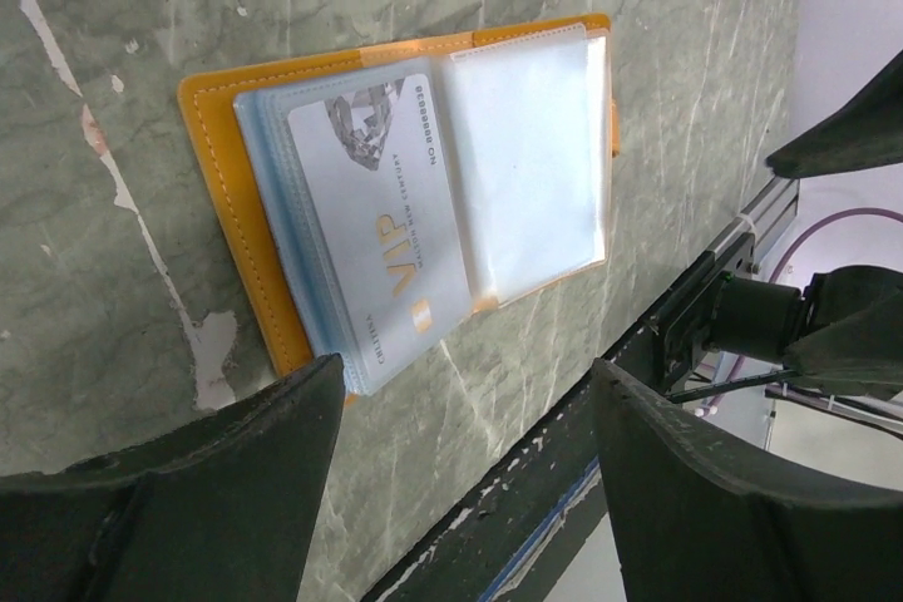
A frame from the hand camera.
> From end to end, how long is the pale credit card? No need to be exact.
0.09 m
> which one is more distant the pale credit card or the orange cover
the pale credit card
